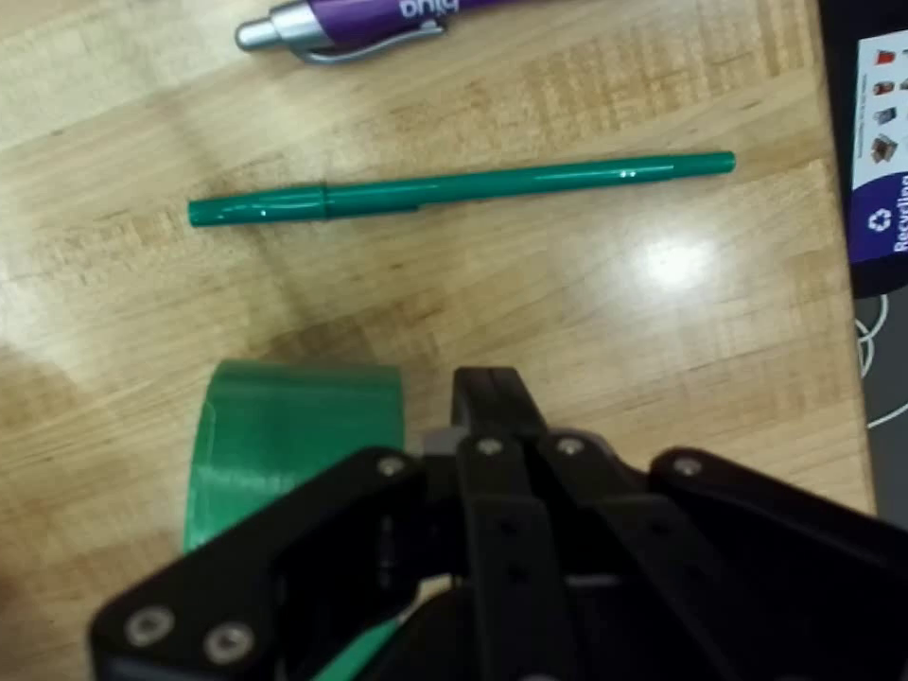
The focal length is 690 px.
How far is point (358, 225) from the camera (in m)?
0.208
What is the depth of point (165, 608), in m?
0.086
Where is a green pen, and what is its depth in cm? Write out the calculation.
Pixel: (461, 188)
Opposite edges: (187, 214), (735, 165)
Span in pixels = sqrt((735 - 187)^2 + (214 - 165)^2) = 550 px
Physical span ≈ 15.6 cm
Depth = focal length * physical span / span in pixels = 690 * 15.6 / 550 = 19.6 cm
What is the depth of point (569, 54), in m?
0.191
